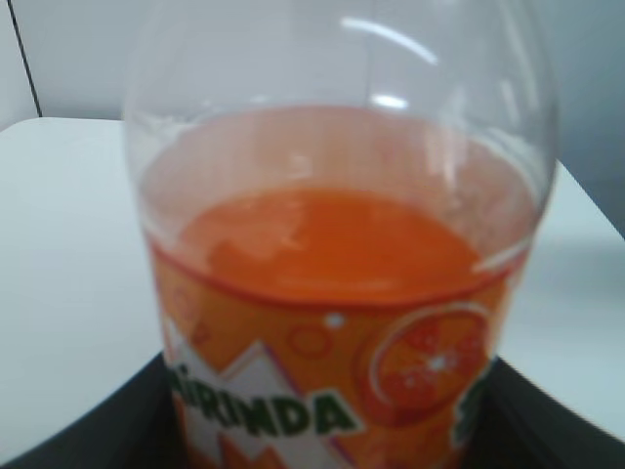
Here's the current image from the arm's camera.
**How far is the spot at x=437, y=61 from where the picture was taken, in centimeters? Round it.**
44 cm

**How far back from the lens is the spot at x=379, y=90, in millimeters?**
425 mm

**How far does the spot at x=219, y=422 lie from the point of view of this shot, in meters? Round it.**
0.06 m

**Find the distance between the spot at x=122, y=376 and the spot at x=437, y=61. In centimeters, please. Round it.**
36 cm

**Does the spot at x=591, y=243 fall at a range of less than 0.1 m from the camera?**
No

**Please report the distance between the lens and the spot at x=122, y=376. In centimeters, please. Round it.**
22 cm

